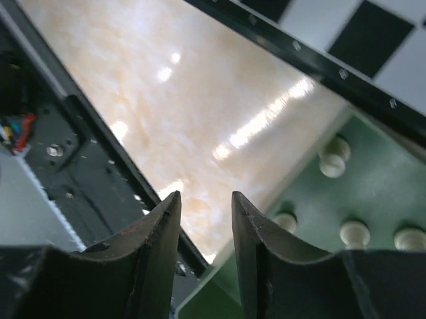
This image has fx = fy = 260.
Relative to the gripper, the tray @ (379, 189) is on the right.
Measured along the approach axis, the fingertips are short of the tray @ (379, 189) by 1.6 centimetres.
